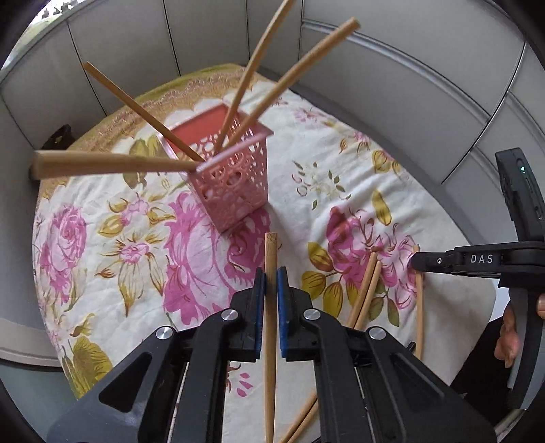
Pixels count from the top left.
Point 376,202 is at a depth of twenty-four centimetres.
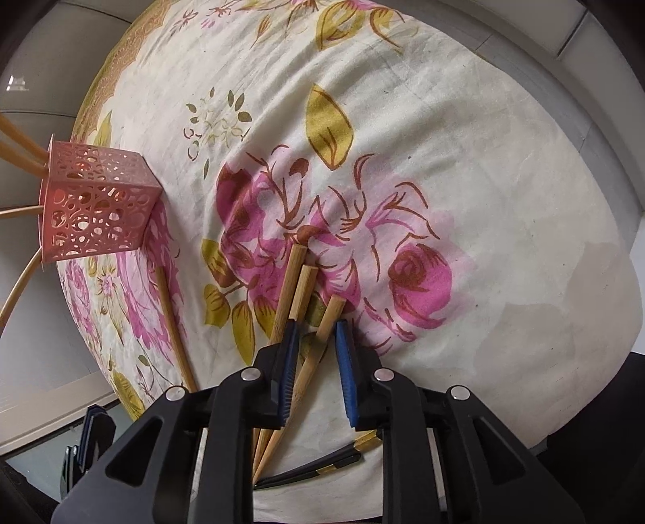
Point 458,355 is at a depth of ten centimetres.
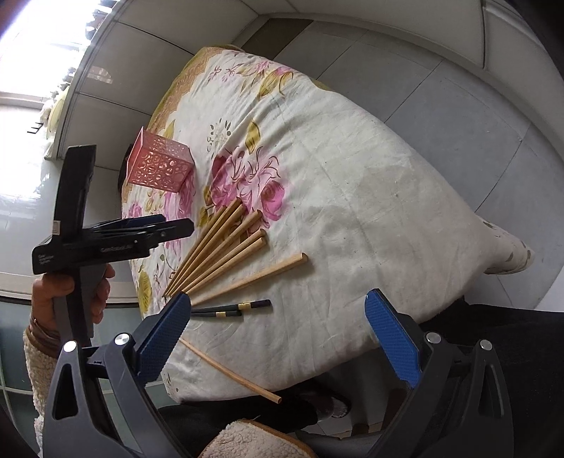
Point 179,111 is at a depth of forty-two centimetres.
